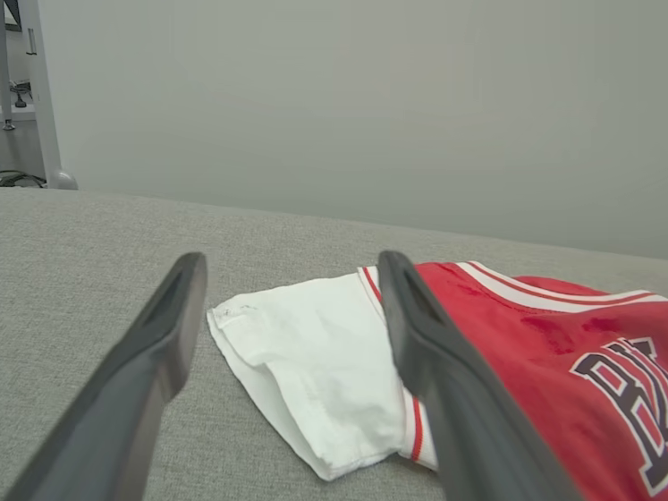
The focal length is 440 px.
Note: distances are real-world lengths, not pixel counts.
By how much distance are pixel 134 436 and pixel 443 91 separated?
610 mm

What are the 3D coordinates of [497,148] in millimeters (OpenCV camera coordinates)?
(226, -144, 641)

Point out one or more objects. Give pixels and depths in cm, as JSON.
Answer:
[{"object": "wall", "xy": [419, 63], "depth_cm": 57.6}]

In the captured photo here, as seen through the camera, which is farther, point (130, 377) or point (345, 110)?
point (345, 110)

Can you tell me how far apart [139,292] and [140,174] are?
1.434 feet

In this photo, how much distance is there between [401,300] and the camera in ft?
0.297

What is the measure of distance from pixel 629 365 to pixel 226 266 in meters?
0.252

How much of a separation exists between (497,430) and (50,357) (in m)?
0.247

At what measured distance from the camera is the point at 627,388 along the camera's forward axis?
0.744ft

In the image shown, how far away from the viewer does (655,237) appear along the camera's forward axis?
2.386ft

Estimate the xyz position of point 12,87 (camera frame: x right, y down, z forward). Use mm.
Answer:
(-1307, -670, 1586)

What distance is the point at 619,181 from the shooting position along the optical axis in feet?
2.209

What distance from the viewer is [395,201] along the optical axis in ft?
2.254

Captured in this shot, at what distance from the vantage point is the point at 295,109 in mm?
604

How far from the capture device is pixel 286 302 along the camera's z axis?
11.50 inches

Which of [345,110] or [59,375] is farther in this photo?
[345,110]

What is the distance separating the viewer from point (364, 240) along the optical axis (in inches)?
16.19

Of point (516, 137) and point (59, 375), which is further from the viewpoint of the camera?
point (516, 137)
